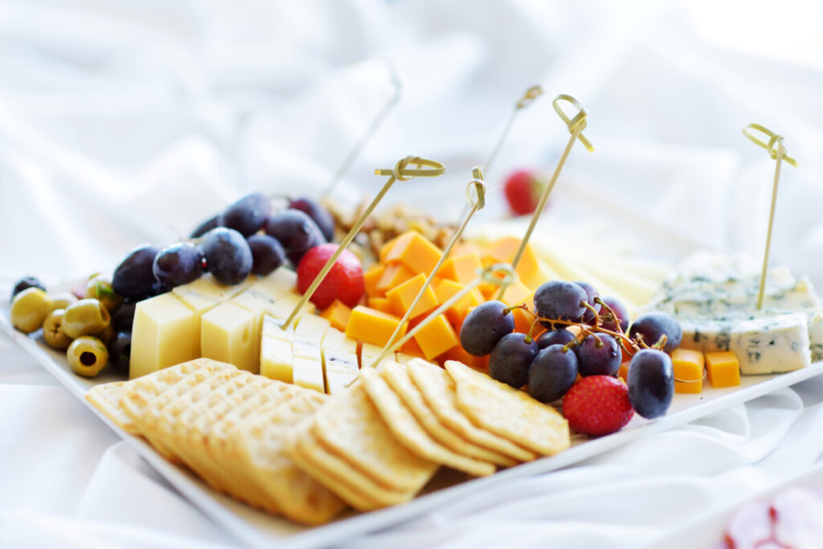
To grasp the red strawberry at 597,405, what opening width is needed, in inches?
About 0.9 inches.
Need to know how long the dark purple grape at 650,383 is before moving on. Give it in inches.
About 0.9 inches.
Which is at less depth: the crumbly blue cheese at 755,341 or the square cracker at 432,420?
The square cracker.
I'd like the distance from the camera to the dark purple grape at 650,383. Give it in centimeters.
About 36.2 centimeters.
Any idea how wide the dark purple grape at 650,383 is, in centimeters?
About 1.6 centimeters.
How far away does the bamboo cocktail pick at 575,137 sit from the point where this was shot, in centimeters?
About 39.1 centimeters.
